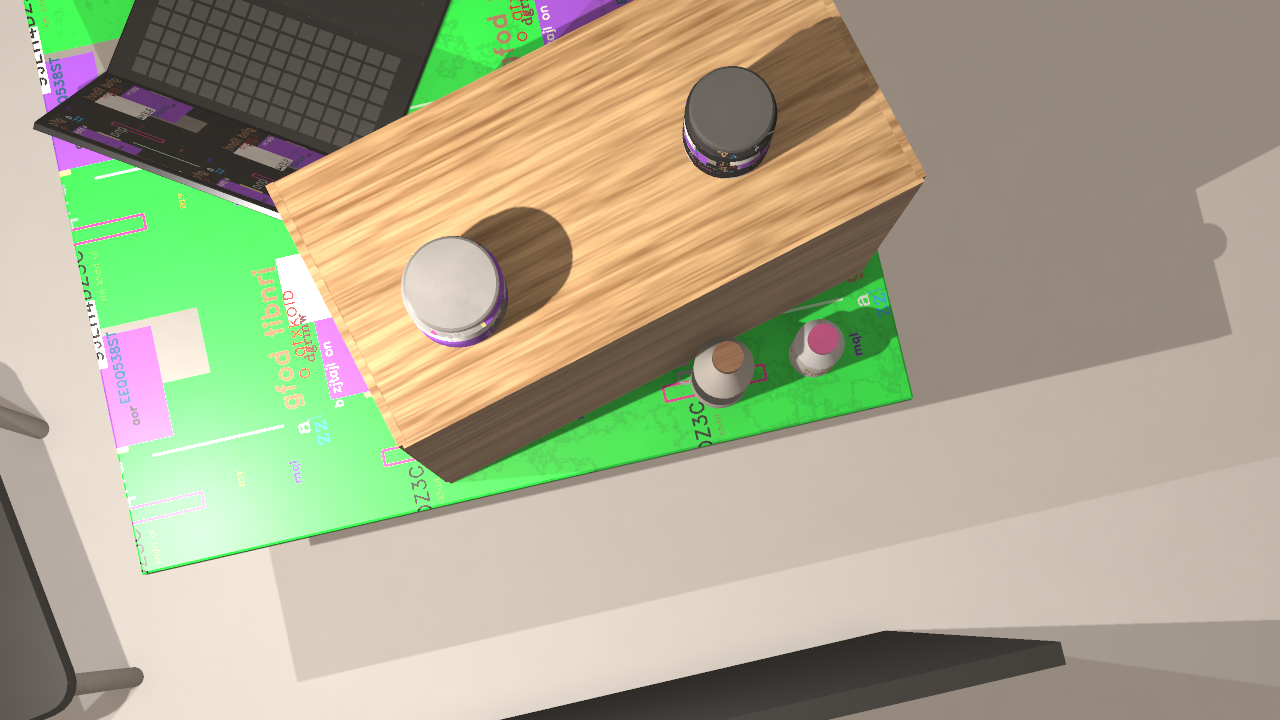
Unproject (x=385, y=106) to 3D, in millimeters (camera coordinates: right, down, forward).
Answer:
(-269, -268, 2560)

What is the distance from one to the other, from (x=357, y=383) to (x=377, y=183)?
0.560 meters

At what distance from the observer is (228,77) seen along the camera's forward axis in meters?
2.561

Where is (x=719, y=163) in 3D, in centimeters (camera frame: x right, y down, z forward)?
(6.4, -15.8, 194.7)

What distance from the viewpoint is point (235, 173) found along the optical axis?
242.8cm

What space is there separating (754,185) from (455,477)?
609 millimetres

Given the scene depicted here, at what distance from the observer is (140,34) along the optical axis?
8.420ft

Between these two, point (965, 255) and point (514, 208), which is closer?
point (514, 208)

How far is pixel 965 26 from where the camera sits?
353.6 cm

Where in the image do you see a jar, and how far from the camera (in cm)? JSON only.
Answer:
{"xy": [455, 291], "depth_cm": 190.9}

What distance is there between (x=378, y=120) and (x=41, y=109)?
1130mm

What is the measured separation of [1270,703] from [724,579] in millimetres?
794

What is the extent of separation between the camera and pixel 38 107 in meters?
3.515

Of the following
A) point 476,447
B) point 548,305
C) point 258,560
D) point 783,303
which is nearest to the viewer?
point 548,305

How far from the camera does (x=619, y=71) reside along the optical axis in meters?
2.025

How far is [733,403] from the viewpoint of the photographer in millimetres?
2526

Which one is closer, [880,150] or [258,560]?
[880,150]

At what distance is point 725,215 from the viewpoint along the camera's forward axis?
2.013 m
